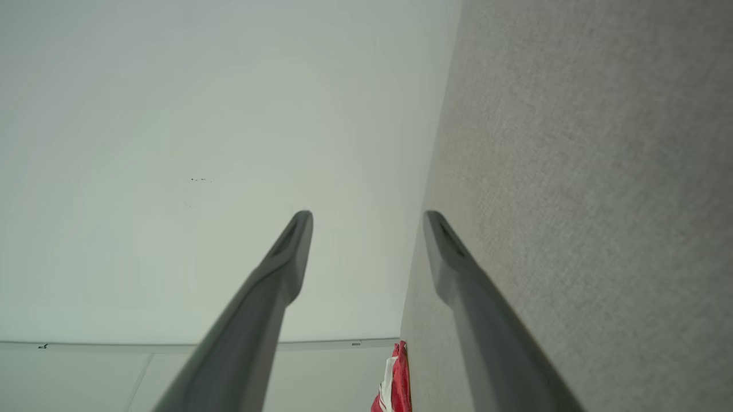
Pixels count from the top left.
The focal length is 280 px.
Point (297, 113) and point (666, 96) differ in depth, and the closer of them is point (666, 96).
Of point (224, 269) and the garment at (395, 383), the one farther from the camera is point (224, 269).
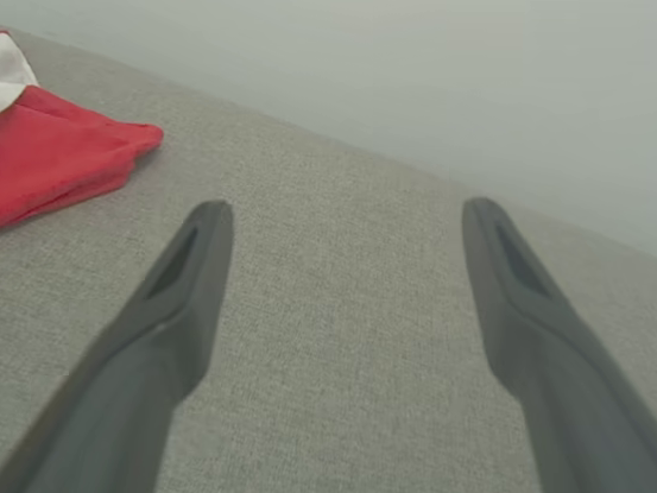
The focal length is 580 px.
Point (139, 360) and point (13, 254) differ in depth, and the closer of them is point (139, 360).
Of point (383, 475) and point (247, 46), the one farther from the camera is point (247, 46).
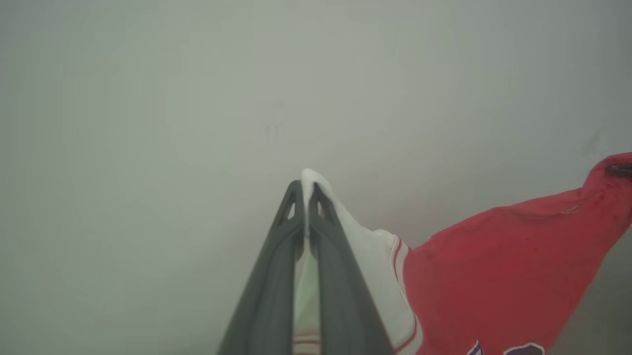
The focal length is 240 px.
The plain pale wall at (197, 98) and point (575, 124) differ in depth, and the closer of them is the plain pale wall at (197, 98).
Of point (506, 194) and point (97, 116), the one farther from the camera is point (506, 194).
